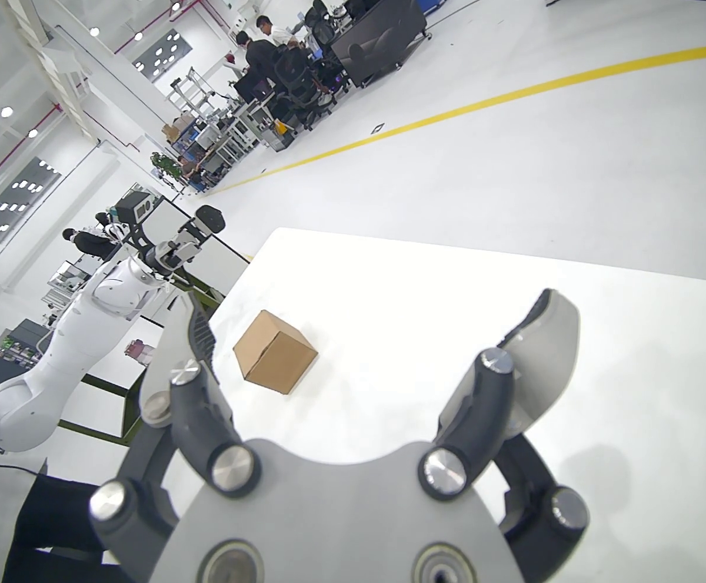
<question>how much further back is pixel (445,353) compared to pixel (174,361)
Answer in centimeters.</question>
<answer>22.8 centimetres</answer>
<question>What's the depth to pixel (511,224) in centimeters?</question>
<answer>109.2 centimetres</answer>
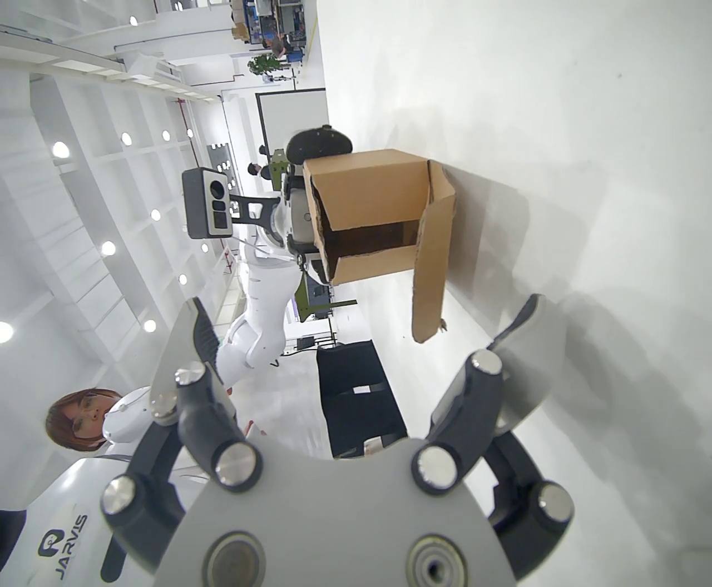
<question>What's the depth to pixel (279,412) in centimeters?</question>
<answer>79.0 centimetres</answer>
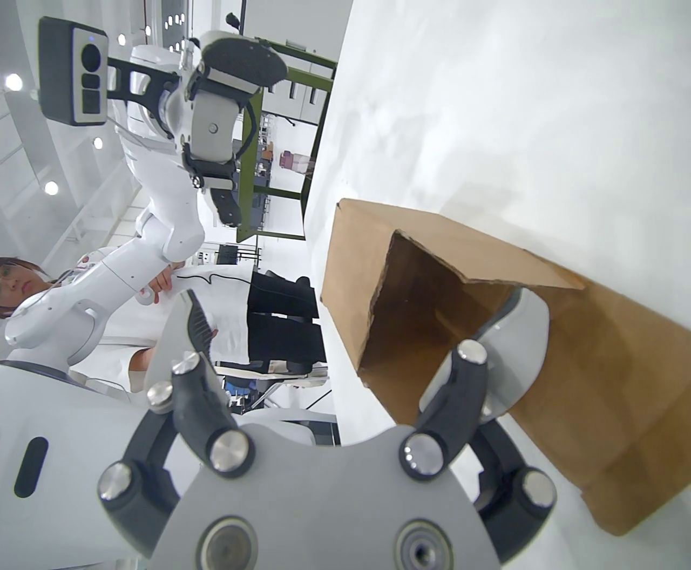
<question>What's the depth to pixel (340,512) in centimeters?</question>
<answer>4.9 centimetres</answer>
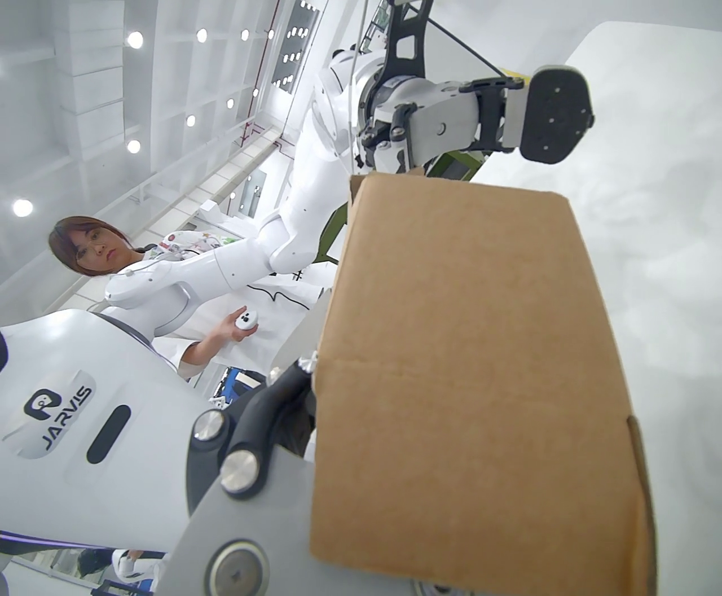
<question>What's the depth to pixel (99,536) in centimeters?</question>
<answer>26.9 centimetres</answer>
